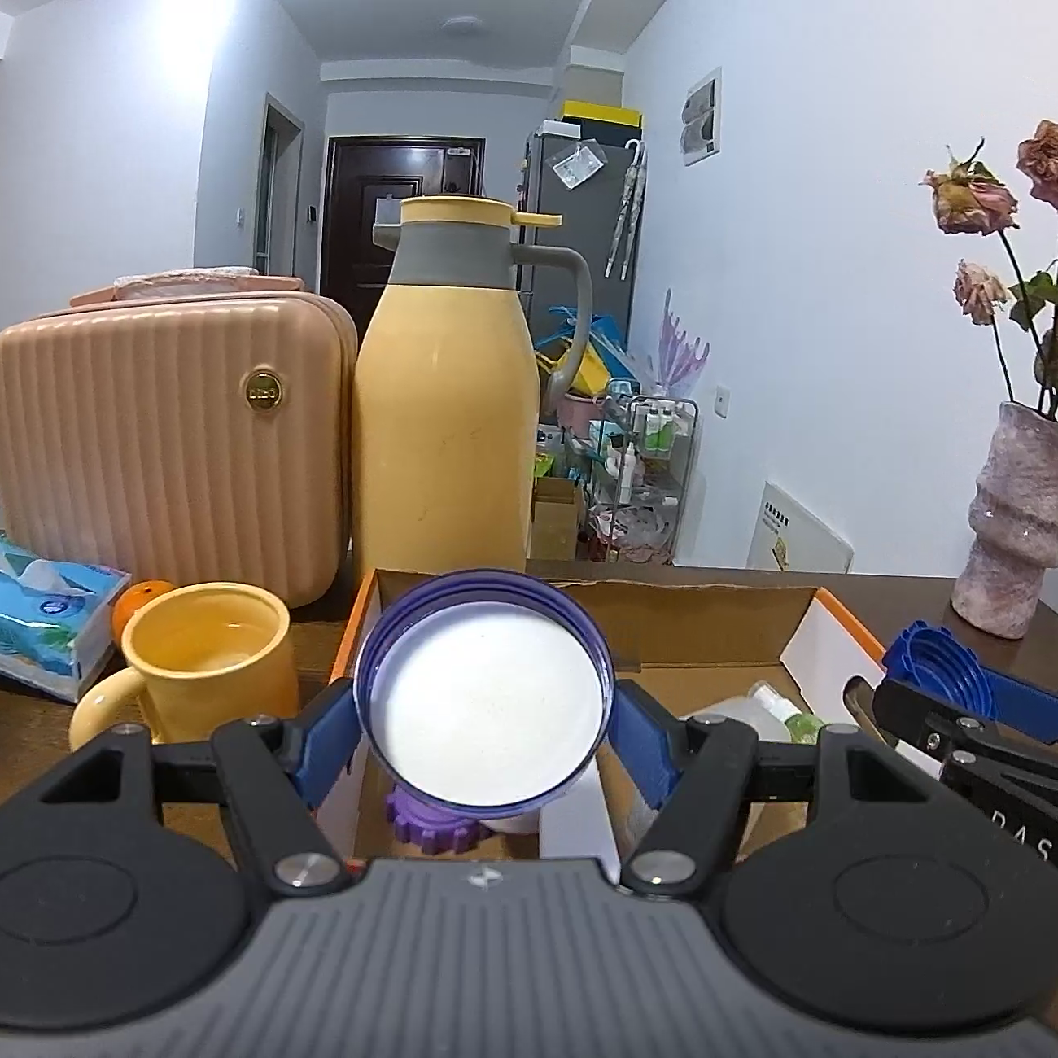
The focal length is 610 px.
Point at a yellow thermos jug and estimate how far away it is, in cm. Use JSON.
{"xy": [446, 408], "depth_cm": 39.4}
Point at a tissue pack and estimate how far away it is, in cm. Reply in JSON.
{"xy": [27, 615], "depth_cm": 30.6}
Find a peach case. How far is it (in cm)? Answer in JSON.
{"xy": [165, 440], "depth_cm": 37.8}
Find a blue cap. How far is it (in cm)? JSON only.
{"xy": [938, 664], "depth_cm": 18.0}
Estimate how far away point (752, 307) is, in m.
1.54
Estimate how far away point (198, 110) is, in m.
1.88
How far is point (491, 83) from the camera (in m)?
3.56
